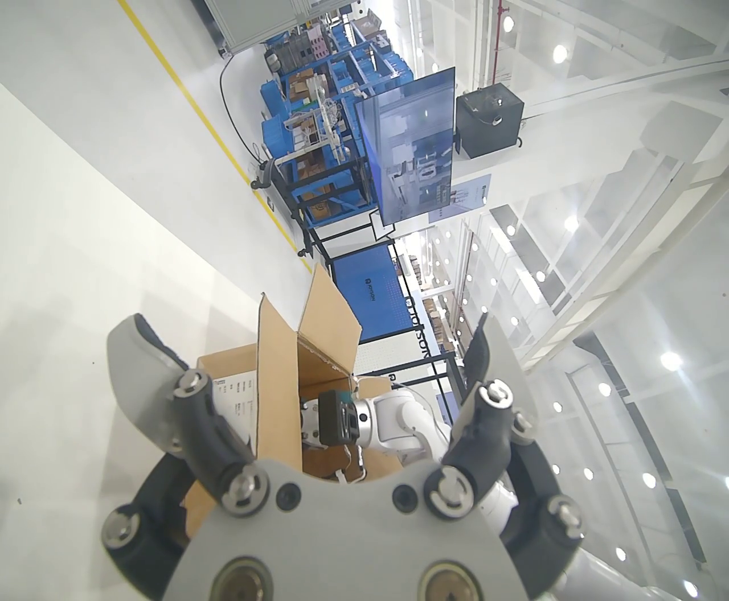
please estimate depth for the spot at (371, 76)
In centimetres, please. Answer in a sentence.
From the lens, the spot at (371, 76) is about 389.5 centimetres away.
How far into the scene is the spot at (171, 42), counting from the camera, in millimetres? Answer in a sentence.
The estimated depth of the spot at (171, 42) from the camera is 1637 millimetres.
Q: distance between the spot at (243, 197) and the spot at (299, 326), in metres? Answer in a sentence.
The vector from the spot at (243, 197) to the spot at (299, 326) has a length of 2.107 metres.
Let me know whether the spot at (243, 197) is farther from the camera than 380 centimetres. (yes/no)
no
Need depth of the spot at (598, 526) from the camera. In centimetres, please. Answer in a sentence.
The camera sees the spot at (598, 526) at a depth of 434.5 centimetres.
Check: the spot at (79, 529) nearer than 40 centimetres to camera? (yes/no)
yes
